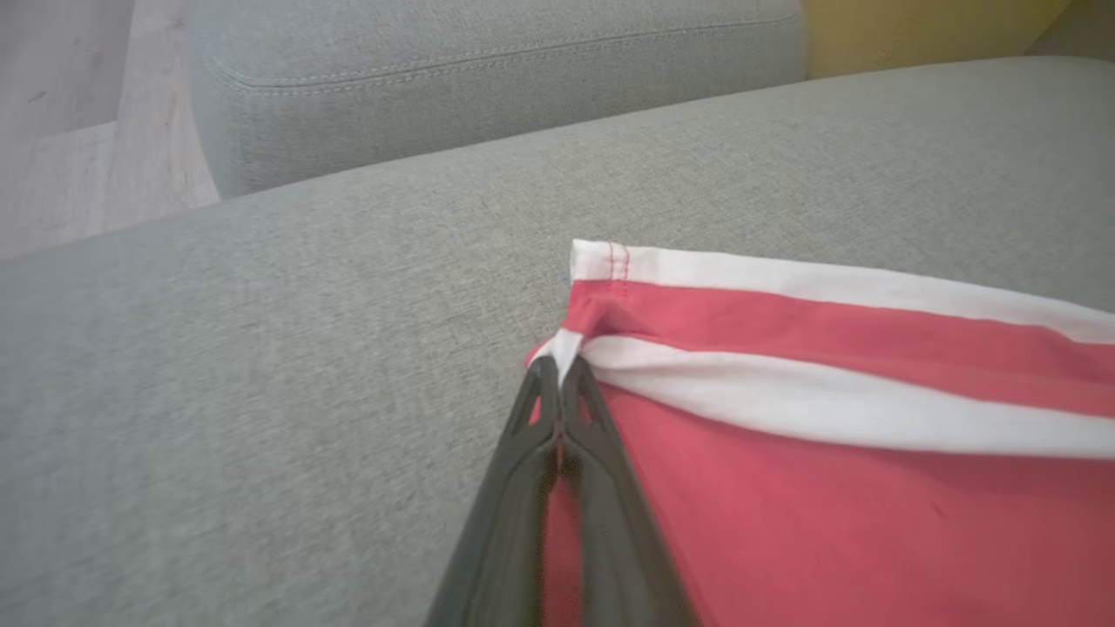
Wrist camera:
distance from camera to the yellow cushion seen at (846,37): 42.8 centimetres
